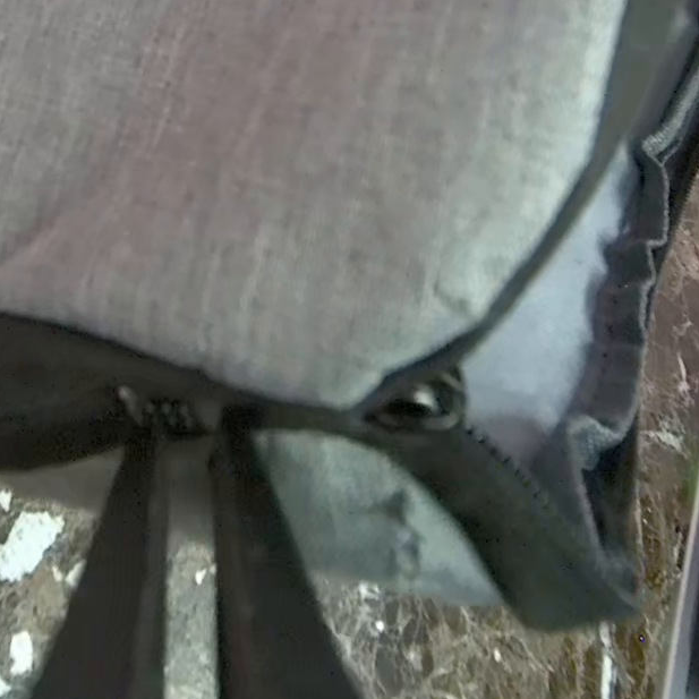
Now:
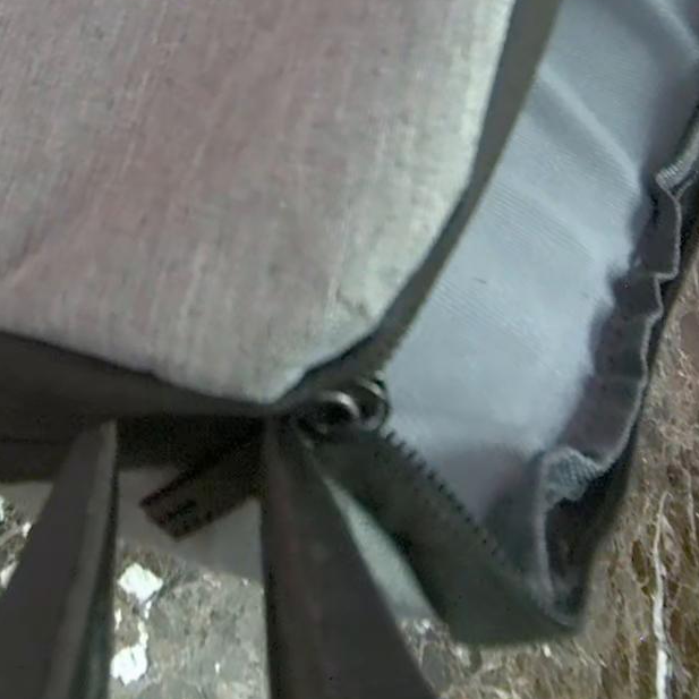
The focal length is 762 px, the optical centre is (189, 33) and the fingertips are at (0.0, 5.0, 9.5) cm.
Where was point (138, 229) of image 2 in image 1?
[182, 205]
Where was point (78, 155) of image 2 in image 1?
[100, 118]
